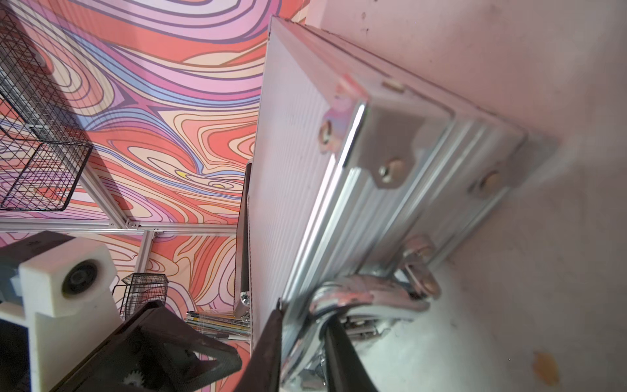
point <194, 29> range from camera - 14 inches
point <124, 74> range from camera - 16 inches
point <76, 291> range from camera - 5 inches
